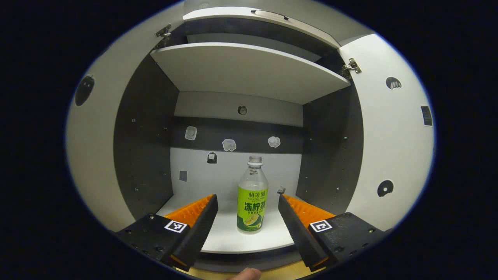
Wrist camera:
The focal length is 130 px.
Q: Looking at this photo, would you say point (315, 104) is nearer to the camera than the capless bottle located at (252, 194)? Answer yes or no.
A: No
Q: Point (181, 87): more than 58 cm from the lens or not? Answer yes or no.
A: No
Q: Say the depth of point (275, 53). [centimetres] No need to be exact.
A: From where the picture was taken, point (275, 53) is about 19 cm away.
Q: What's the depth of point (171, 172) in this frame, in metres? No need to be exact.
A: The camera is separated from point (171, 172) by 0.38 m.
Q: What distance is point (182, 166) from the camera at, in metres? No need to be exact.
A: The distance from the camera to point (182, 166) is 0.39 m.
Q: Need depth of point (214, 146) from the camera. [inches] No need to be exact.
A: The range from the camera to point (214, 146) is 16 in.
